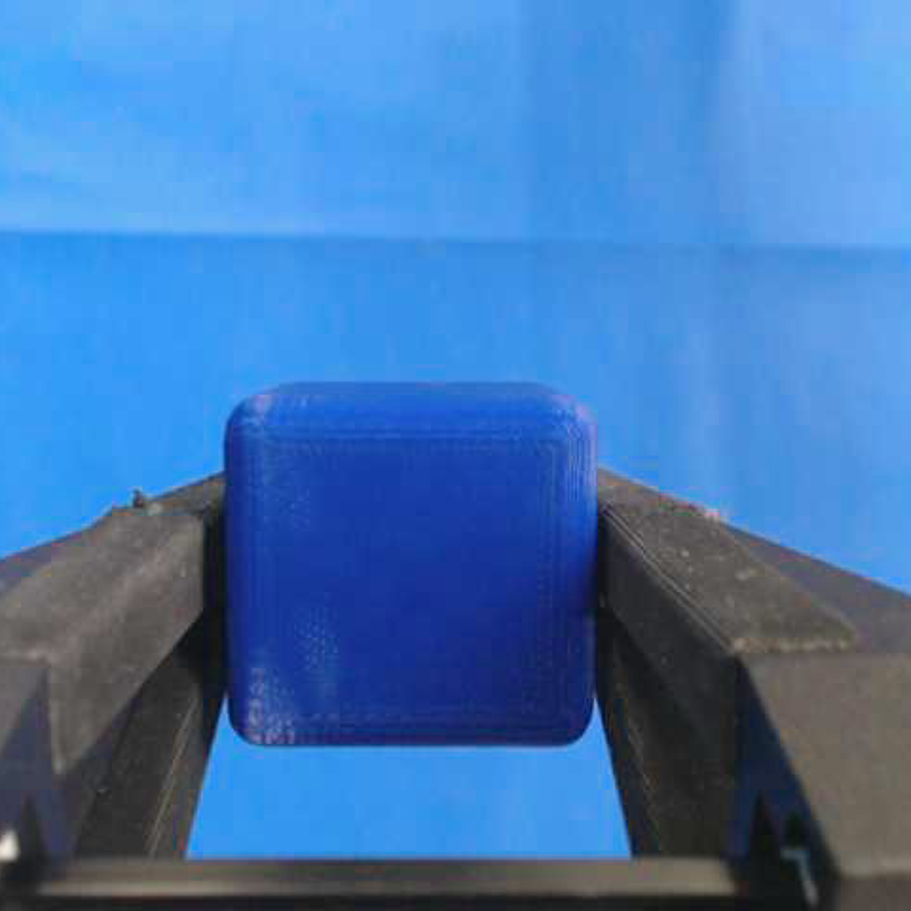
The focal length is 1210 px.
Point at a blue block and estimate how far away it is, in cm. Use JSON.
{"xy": [410, 562], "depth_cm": 13.5}
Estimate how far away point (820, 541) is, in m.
0.375
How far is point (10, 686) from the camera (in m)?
0.092
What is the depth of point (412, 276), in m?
0.378
